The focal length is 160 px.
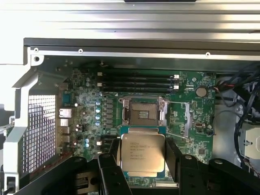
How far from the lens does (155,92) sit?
31.9 centimetres

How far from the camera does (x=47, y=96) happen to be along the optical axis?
0.262 m

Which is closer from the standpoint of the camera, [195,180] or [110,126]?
[195,180]

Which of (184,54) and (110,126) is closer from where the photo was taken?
(184,54)

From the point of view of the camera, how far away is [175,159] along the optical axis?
110 mm

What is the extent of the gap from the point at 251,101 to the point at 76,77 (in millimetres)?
335

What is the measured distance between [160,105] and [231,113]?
15.5cm

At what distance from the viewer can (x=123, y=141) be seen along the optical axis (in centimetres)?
14.1

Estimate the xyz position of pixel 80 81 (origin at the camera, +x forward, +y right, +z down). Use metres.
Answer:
(0.328, -0.102, -0.037)

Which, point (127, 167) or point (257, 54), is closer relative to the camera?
point (127, 167)

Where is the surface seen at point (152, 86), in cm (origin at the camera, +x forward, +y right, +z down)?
(32.1, 4.7, -2.7)

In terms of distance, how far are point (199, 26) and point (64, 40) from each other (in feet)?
0.938

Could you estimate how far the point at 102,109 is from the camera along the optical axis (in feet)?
1.075

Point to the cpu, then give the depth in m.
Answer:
(142,152), 0.139 m

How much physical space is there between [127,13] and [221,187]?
1.142ft

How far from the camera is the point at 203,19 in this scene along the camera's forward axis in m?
0.334

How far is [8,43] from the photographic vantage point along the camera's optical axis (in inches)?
6.95

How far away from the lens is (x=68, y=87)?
322mm
